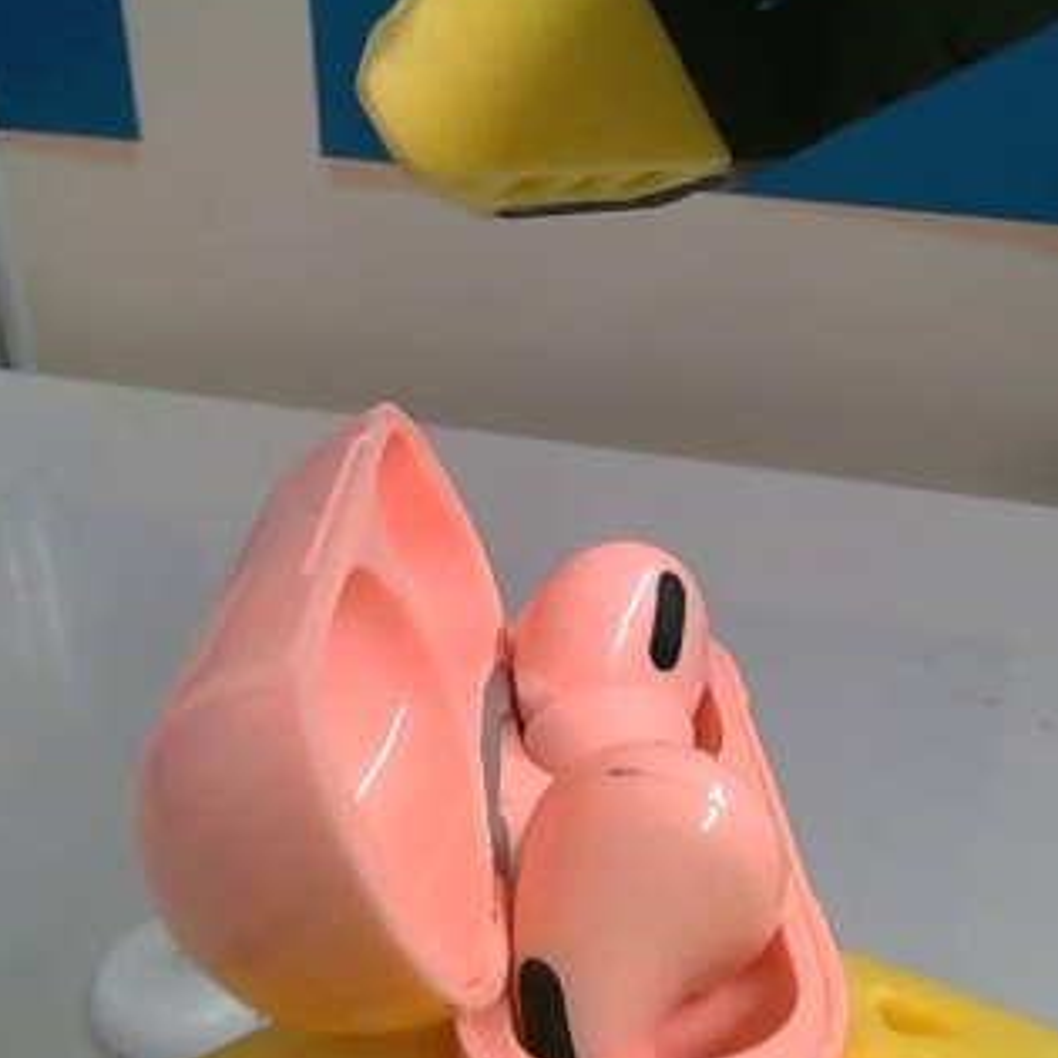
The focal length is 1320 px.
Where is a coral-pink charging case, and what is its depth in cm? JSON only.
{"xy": [310, 817], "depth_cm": 6.0}
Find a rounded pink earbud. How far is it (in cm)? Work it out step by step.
Location: (646, 898)
Edges: (515, 892), (778, 930)
Size in pixels = sqrt((778 - 515)**2 + (930 - 892)**2) = 266 px
Real size ~ 1.4 cm
Depth = focal length * real size / size in pixels = 1320 * 1.4 / 266 = 6.9 cm
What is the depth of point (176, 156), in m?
0.756
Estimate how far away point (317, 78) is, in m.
0.717
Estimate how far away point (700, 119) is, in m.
0.209
